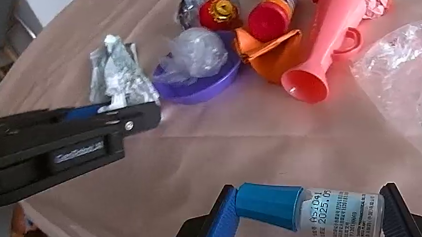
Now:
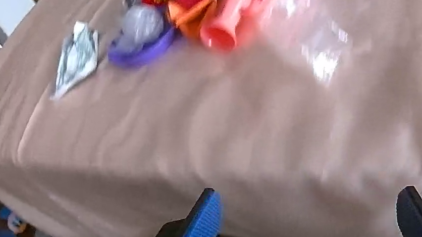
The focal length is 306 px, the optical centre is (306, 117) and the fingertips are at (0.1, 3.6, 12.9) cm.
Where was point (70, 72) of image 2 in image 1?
[106, 92]
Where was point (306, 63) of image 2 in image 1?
out of view
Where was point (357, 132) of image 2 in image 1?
out of view
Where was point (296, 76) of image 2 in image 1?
[408, 152]
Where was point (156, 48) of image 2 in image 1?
[216, 84]
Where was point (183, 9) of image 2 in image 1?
[256, 39]
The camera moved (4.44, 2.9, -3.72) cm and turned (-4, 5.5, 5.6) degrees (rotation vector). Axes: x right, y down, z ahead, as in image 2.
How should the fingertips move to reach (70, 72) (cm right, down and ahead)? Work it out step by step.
Same point in image 1: (106, 92)
Lens distortion: too large to triangulate
Estimated depth ~ 23.3 cm
Right of the camera ~ -23.4 cm
Down from the camera ~ -4.4 cm
Offset = (right, down, depth) - fingertips = (-23.4, -4.4, 23.3) - (0.1, 3.6, 12.9) = (-23.5, -8.0, 10.4) cm
Between the fingers? no
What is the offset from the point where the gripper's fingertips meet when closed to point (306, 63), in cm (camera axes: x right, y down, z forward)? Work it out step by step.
Same point in image 1: out of view, so can't triangulate
Estimated depth ~ 19.7 cm
Right of the camera = (x - centre x) * depth / focal length = (306 - 306) * 19.7 / 306 = 0.0 cm
Down from the camera = (y - centre y) * depth / focal length = (63 - 117) * 19.7 / 306 = -3.5 cm
Offset = (right, down, depth) - fingertips = (0.0, -3.5, 19.7) - (0.1, 3.6, 12.9) = (-0.1, -7.1, 6.8) cm
Between the fingers? no
